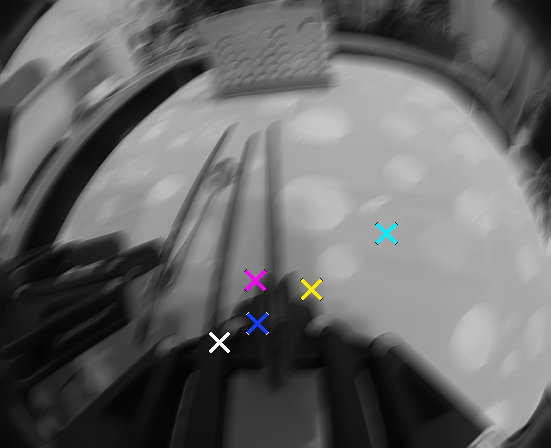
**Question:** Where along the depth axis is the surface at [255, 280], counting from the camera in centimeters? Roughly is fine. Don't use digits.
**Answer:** Thirteen centimetres.

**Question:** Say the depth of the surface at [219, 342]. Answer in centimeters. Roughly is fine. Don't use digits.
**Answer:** Seven centimetres.

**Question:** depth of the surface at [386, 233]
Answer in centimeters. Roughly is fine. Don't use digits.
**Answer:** Fourteen centimetres.

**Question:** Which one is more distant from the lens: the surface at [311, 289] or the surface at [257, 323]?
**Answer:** The surface at [311, 289].

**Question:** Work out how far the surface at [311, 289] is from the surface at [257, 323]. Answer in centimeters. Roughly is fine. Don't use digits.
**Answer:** Five centimetres.

